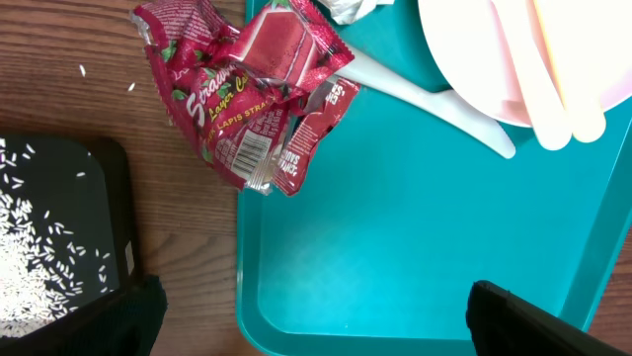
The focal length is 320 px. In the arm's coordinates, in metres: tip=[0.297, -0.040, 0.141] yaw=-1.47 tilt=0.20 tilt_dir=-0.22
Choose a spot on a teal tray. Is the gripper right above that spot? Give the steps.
Teal tray: at (420, 217)
Spot straight below the gripper: (303, 176)
Offset right in the picture ≈ 0.092 m
Offset up in the picture ≈ -0.036 m
Picture right, in the arm's axes = (cos(yaw), sin(yaw)) = (cos(-1.47), sin(-1.47)) = (0.101, -0.995)
Picture up, in the arm's axes = (-sin(yaw), cos(yaw)) = (0.995, 0.101)
Move = offset right * picture right + offset up * picture up = 0.092 * (0.101, -0.995) + (-0.036) * (0.995, 0.101) = (-0.027, -0.095) m
New position = tip + move = (0.297, -0.040) + (-0.027, -0.095) = (0.270, -0.135) m
Distance to move = sqrt((-0.027)^2 + (-0.095)^2) = 0.099 m
Lined up (within 0.02 m)? 0.099 >= 0.02, so no
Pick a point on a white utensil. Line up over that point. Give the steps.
White utensil: at (545, 108)
Spot straight below the gripper: (303, 176)
Offset right in the picture ≈ 0.153 m
Offset up in the picture ≈ 0.050 m
Picture right, in the arm's axes = (cos(yaw), sin(yaw)) = (cos(-1.47), sin(-1.47)) = (0.101, -0.995)
Picture up, in the arm's axes = (-sin(yaw), cos(yaw)) = (0.995, 0.101)
Move = offset right * picture right + offset up * picture up = 0.153 * (0.101, -0.995) + 0.050 * (0.995, 0.101) = (0.065, -0.147) m
New position = tip + move = (0.297, -0.040) + (0.065, -0.147) = (0.362, -0.187) m
Distance to move = sqrt(0.065^2 + (-0.147)^2) = 0.161 m
Lined up already (within 0.02 m)? 0.161 >= 0.02, so no
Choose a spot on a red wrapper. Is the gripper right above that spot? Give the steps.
Red wrapper: at (288, 47)
Spot straight below the gripper: (303, 176)
Offset right in the picture ≈ -0.009 m
Offset up in the picture ≈ 0.080 m
Picture right, in the arm's axes = (cos(yaw), sin(yaw)) = (cos(-1.47), sin(-1.47)) = (0.101, -0.995)
Picture up, in the arm's axes = (-sin(yaw), cos(yaw)) = (0.995, 0.101)
Move = offset right * picture right + offset up * picture up = -0.009 * (0.101, -0.995) + 0.080 * (0.995, 0.101) = (0.079, 0.017) m
New position = tip + move = (0.297, -0.040) + (0.079, 0.017) = (0.376, -0.023) m
Distance to move = sqrt(0.079^2 + 0.017^2) = 0.081 m
Lined up (within 0.02 m)? 0.081 >= 0.02, so no
